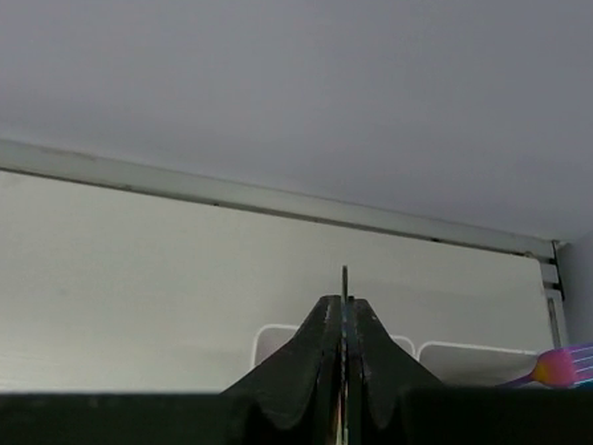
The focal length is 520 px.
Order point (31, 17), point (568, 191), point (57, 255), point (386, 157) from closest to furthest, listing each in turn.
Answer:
1. point (31, 17)
2. point (57, 255)
3. point (386, 157)
4. point (568, 191)

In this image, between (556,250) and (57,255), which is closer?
(57,255)

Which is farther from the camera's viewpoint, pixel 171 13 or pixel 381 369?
pixel 171 13

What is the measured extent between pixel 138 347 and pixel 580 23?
1.212 feet

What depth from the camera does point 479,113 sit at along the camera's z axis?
0.385 meters

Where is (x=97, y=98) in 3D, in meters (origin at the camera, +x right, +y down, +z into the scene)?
(-0.145, -0.090, 0.398)

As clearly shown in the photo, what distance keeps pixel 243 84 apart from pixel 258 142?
0.068 m

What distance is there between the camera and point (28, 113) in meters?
0.418

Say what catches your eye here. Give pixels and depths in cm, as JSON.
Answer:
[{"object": "white container tray", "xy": [453, 355], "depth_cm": 31.9}, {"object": "thin knife", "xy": [345, 278], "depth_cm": 44.6}]

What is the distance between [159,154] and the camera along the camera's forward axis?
0.455m

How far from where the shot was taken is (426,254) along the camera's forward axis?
0.492 meters

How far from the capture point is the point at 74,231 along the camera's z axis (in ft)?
1.371

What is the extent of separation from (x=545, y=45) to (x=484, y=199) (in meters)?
0.193

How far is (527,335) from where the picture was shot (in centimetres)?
48.3

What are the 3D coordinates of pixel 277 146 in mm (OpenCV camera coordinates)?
(-15, -62, 436)

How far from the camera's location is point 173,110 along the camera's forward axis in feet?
1.329

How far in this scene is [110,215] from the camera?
431mm

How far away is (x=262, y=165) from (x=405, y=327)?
189 millimetres
